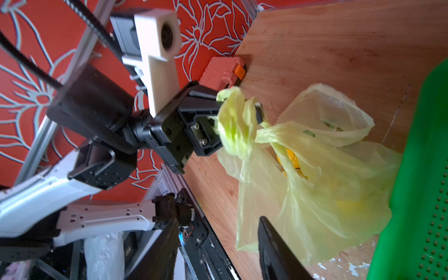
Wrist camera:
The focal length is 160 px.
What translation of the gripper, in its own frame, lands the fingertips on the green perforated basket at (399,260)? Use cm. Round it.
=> right by 22 cm / down by 13 cm / forward by 5 cm
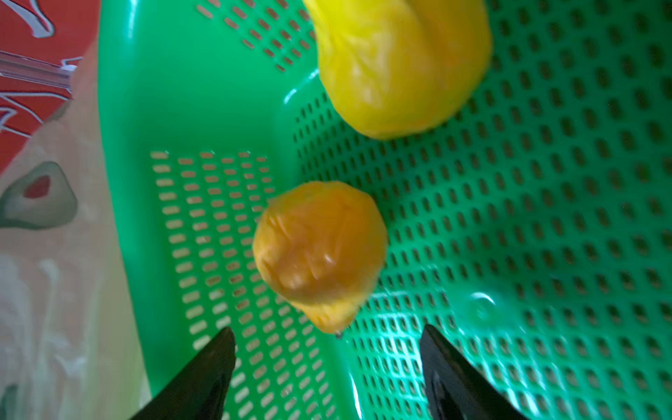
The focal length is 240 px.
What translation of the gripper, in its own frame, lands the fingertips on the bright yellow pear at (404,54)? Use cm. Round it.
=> right by 2 cm / up by 9 cm / forward by 3 cm
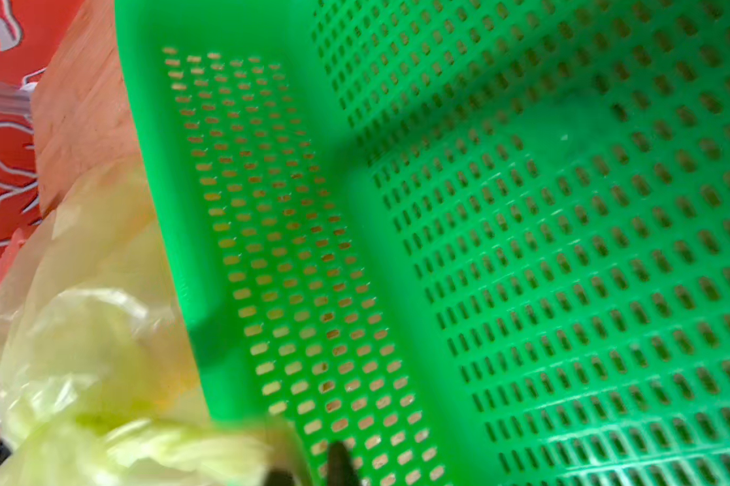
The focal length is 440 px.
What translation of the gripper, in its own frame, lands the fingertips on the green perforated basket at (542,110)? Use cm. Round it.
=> right by 9 cm / up by 5 cm / forward by 11 cm
